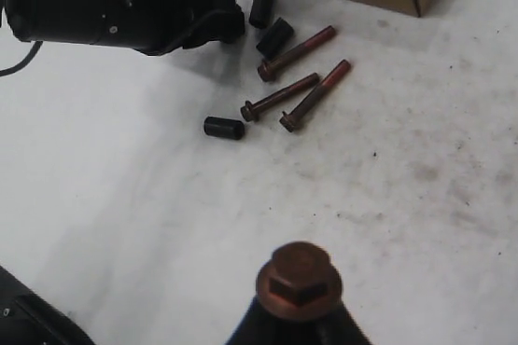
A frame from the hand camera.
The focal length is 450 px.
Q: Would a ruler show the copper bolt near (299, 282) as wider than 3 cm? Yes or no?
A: No
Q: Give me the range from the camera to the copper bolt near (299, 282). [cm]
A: Maybe 10.0 cm.
